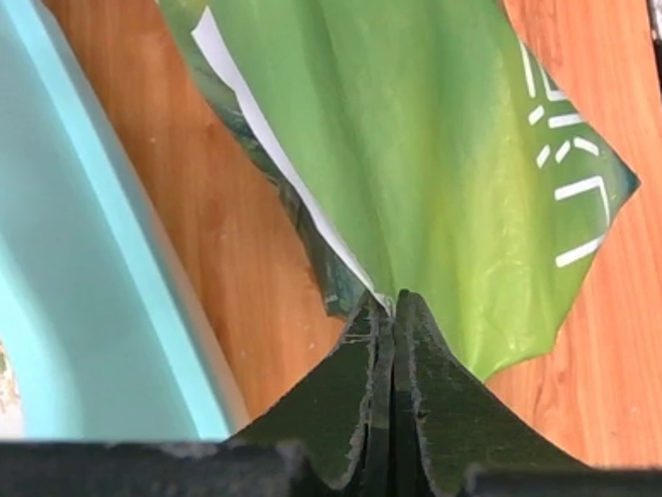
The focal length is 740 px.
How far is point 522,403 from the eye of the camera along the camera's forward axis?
1.303 ft

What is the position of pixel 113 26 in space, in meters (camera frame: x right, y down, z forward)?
(-0.134, -0.138, 0.467)

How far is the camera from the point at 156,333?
1.099 feet

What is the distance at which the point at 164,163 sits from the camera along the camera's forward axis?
45.2cm

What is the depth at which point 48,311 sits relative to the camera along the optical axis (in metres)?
0.291

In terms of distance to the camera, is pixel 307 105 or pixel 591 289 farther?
pixel 591 289

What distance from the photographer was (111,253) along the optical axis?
1.111ft

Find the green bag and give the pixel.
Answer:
[398, 81]

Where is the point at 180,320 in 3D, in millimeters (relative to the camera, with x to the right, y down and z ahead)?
(-66, 32, 338)

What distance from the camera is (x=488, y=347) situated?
18.6 centimetres

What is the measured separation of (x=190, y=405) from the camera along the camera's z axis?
0.330 m

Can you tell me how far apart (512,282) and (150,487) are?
0.167 m

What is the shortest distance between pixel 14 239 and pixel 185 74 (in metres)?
0.191

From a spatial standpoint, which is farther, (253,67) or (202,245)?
(202,245)

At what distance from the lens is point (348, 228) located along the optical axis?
13.0 centimetres

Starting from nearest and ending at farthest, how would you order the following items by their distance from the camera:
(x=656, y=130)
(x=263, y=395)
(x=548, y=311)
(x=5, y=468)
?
(x=5, y=468)
(x=548, y=311)
(x=656, y=130)
(x=263, y=395)

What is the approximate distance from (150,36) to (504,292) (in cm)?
34.4

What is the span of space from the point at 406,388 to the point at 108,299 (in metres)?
0.247
